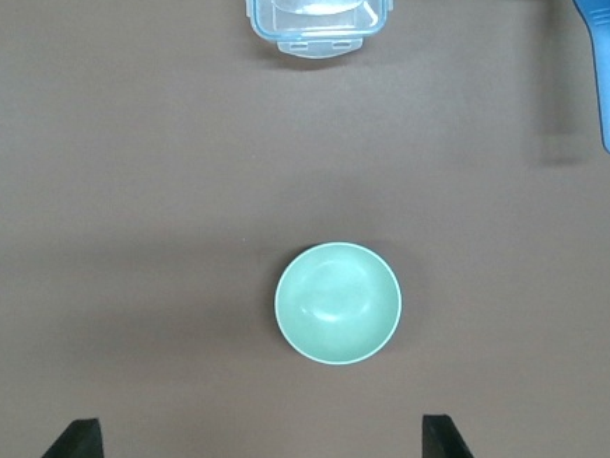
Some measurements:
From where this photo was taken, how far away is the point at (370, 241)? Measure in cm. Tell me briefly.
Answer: Estimated at 62.1 centimeters.
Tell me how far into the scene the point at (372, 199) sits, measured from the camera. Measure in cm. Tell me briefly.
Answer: Depth: 61.3 centimeters.
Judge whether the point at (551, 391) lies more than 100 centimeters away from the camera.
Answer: no
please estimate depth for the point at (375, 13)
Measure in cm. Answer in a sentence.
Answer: That's 51.8 centimeters.
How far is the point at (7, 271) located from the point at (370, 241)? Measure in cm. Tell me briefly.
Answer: Around 42.1 centimeters, point to point.
